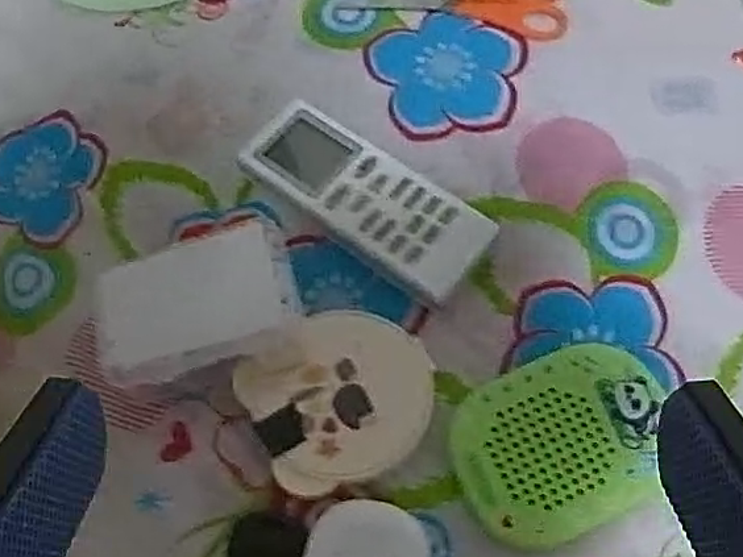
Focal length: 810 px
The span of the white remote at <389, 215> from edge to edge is 1.8 in.
